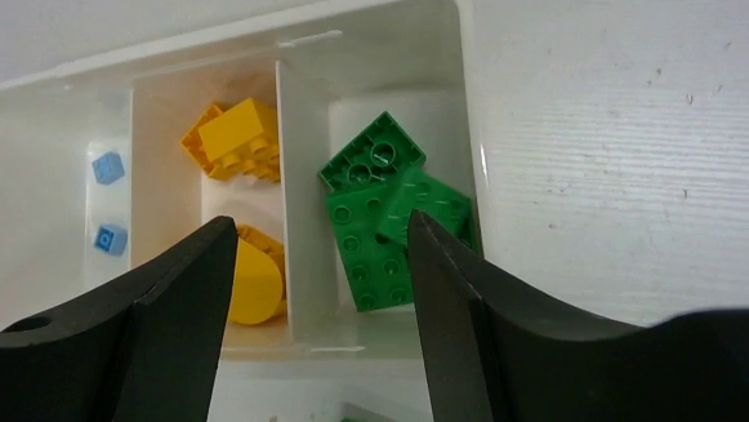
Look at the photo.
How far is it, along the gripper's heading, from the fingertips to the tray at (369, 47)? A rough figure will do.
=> Roughly 10 centimetres
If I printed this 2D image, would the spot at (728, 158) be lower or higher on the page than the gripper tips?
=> Higher
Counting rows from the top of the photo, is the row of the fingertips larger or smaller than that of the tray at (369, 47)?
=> Larger
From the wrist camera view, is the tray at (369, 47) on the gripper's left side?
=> No
